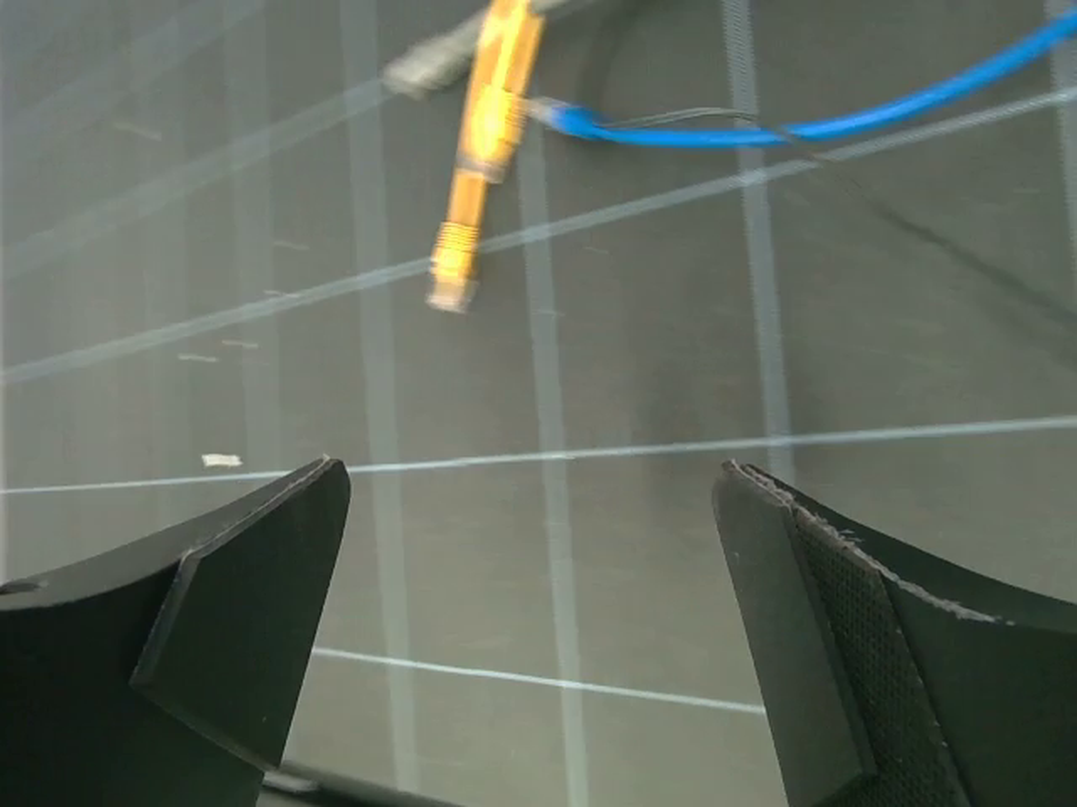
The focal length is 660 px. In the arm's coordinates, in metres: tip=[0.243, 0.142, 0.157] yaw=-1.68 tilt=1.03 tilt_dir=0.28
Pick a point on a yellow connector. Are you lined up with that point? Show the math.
Yellow connector: pixel (492, 130)
Where the gripper would land if lowered vertically: (718, 459)
Offset right in the picture ≈ -0.106 m
Offset up in the picture ≈ 0.158 m
Picture right, in the arm's axes = (cos(yaw), sin(yaw)) = (cos(-1.68), sin(-1.68)) = (-0.109, -0.994)
Picture up, in the arm's axes = (-sin(yaw), cos(yaw)) = (0.994, -0.109)
Move = offset right · picture right + offset up · picture up = -0.106 · (-0.109, -0.994) + 0.158 · (0.994, -0.109) = (0.169, 0.088) m
Goal = tip + move = (0.243, 0.142) + (0.169, 0.088) = (0.412, 0.230) m
Length of the move = √(0.169² + 0.088²) = 0.191 m
Lined up (within 0.02 m)? 0.191 ≥ 0.02, so no
